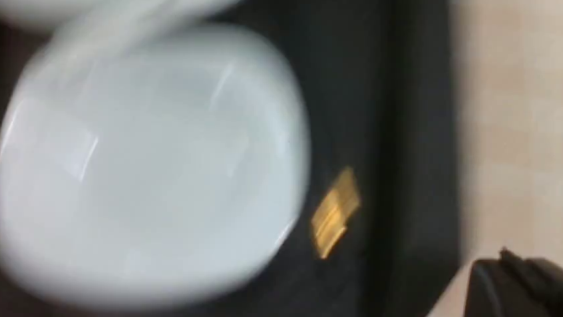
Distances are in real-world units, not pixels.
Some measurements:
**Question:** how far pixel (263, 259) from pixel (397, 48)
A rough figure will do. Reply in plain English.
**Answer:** Looks like 12 centimeters.

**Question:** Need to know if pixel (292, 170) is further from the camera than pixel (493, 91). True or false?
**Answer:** False

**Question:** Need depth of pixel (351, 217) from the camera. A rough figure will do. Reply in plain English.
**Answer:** It's 27 centimeters away.

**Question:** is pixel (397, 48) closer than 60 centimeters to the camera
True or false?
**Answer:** True

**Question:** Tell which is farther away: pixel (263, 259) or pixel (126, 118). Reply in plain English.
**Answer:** Pixel (126, 118) is deeper.

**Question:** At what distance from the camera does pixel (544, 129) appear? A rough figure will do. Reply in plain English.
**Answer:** 29 centimeters.

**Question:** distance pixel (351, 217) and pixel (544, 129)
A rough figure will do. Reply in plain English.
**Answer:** approx 11 centimeters

